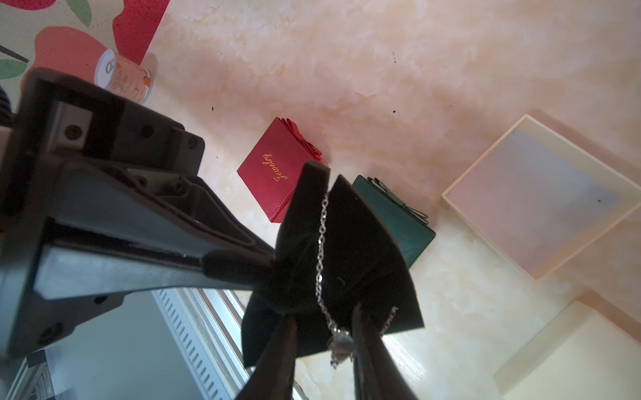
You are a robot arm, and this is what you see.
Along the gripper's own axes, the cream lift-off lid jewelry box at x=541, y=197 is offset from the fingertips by 18.2cm to the right, 0.1cm up and 10.5cm forward.
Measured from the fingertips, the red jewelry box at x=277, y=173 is 18.4cm away.
